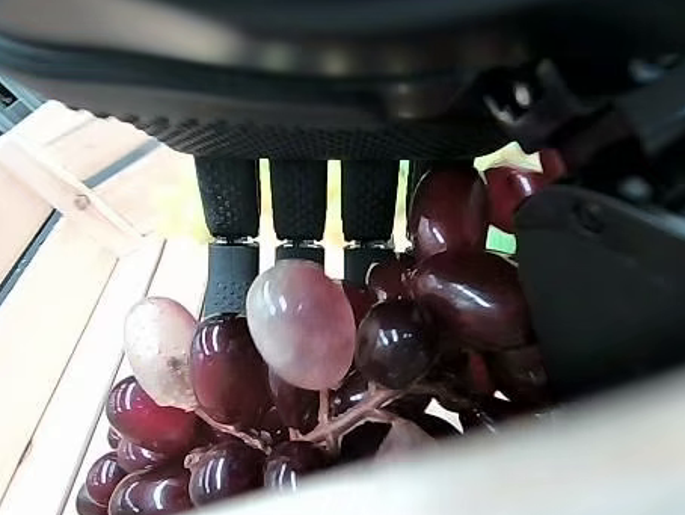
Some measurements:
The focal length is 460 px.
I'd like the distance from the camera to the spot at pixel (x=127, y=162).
The spot at pixel (x=127, y=162) sits 0.410 m from the camera.
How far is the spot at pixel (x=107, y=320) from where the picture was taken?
The camera is separated from the spot at pixel (x=107, y=320) by 0.365 m.
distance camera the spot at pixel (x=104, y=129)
The camera is separated from the spot at pixel (x=104, y=129) by 0.390 m.
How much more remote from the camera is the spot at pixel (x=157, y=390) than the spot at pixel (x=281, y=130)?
Taking the spot at pixel (x=281, y=130) as the reference, the spot at pixel (x=157, y=390) is farther away by 0.023 m.
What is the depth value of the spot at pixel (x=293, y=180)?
From where the picture was taken, the spot at pixel (x=293, y=180) is about 0.111 m away.
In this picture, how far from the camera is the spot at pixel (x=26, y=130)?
From the viewpoint of this photo, the spot at pixel (x=26, y=130) is 0.387 m away.
